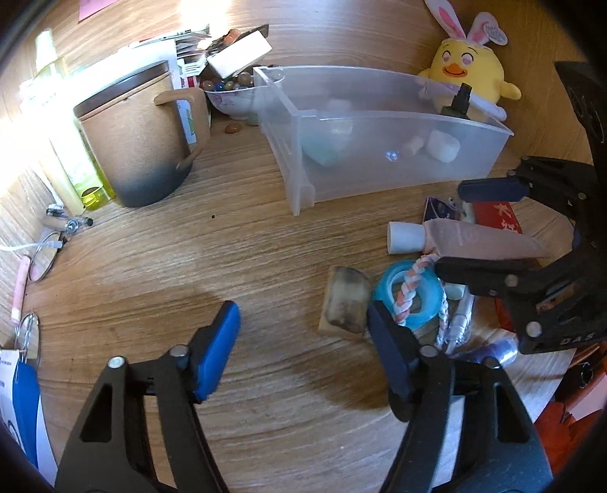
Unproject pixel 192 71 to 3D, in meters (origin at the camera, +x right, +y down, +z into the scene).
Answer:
(-0.119, -0.186, 0.175)

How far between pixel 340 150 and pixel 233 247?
9.4 centimetres

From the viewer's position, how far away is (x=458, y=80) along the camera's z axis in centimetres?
24.4

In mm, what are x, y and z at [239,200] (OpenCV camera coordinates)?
(-51, -36, 179)

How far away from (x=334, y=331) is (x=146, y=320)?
11.5cm

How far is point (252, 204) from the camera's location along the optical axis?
6.93 inches

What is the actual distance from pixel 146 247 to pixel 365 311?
0.161m

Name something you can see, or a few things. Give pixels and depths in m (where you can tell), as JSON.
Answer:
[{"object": "small brownish block", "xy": [345, 303], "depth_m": 0.118}, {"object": "yellow-green bottle", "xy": [72, 144]}, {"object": "clear plastic bin", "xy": [379, 167]}, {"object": "blue tape ring", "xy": [410, 292]}, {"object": "yellow chick plush", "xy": [467, 72]}, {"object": "pink tube", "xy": [474, 239], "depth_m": 0.128}]

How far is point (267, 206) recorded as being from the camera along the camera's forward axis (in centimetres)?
17.4

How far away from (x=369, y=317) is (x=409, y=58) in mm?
471

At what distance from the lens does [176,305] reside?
4.95 inches

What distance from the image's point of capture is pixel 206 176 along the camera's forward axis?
199mm

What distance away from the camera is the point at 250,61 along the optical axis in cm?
21.1

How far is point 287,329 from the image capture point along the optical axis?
121 mm

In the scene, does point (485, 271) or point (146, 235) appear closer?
point (485, 271)

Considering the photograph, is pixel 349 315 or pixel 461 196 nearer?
pixel 349 315

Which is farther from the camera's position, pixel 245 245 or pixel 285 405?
pixel 245 245

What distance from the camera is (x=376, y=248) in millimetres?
153
